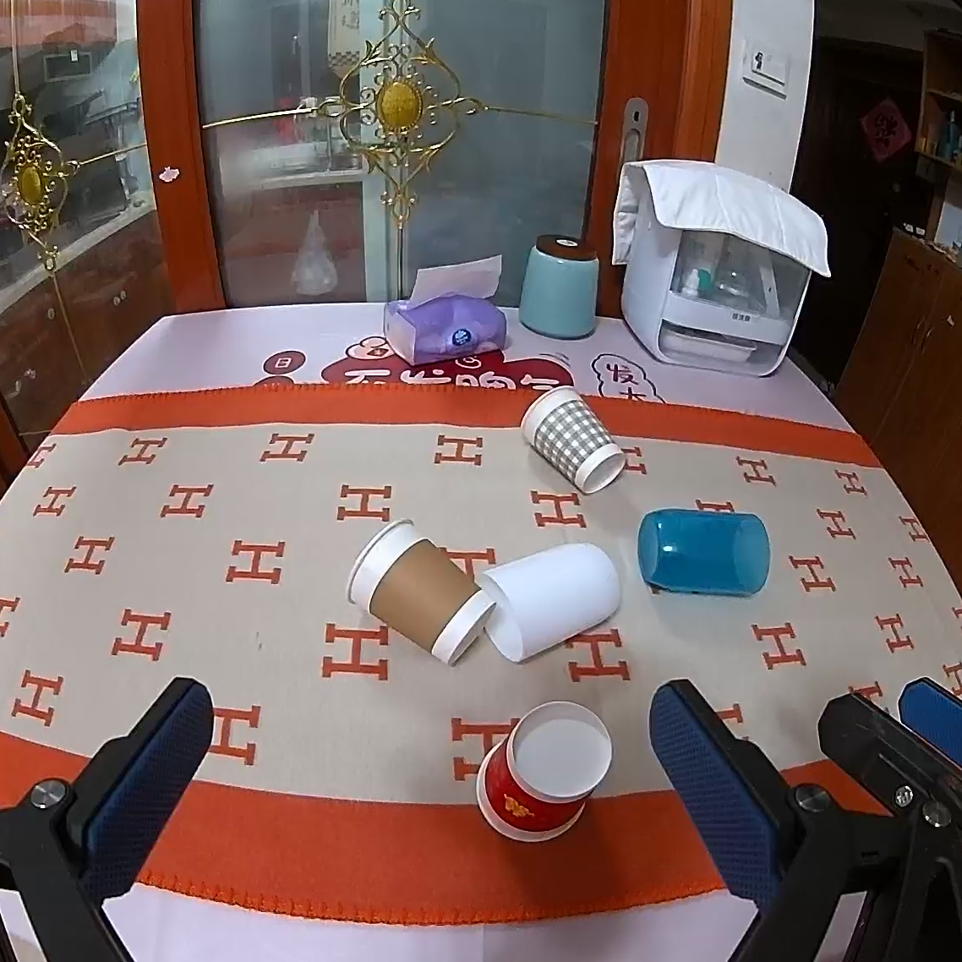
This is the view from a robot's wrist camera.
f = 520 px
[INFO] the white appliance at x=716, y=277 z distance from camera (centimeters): 56.4
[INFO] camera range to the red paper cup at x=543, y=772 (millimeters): 231
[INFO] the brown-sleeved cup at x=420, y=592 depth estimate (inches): 12.8
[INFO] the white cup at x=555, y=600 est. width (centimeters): 6.3
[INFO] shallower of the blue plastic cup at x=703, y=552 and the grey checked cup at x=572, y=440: blue plastic cup
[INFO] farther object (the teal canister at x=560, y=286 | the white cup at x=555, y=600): teal canister
